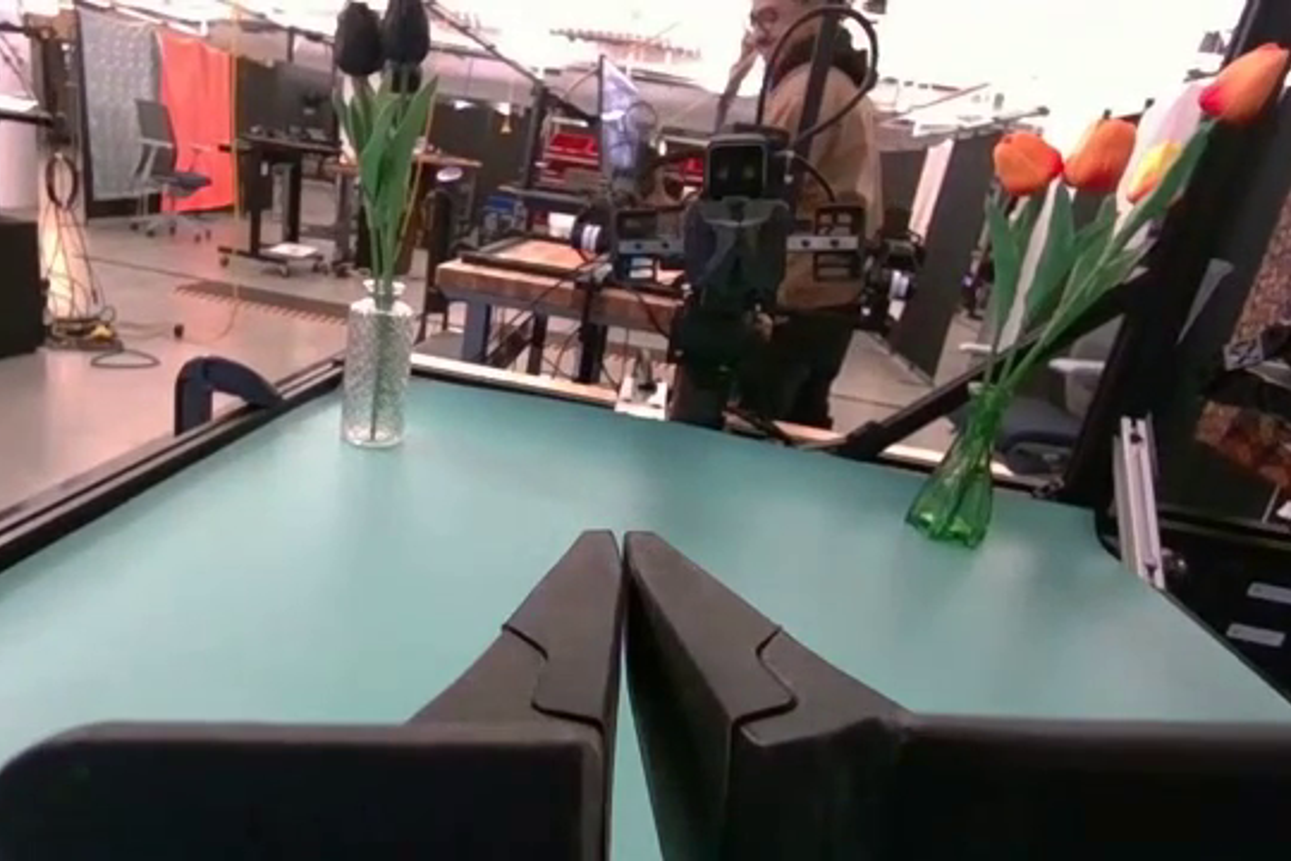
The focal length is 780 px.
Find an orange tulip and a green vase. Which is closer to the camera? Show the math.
Orange tulip: at (1031, 163), depth ≈ 51.4 cm
Green vase: at (950, 505), depth ≈ 63.4 cm
Comparison: 51.4 < 63.4
Answer: orange tulip
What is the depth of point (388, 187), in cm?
58.2
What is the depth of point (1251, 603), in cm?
69.1
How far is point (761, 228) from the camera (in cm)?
52.8
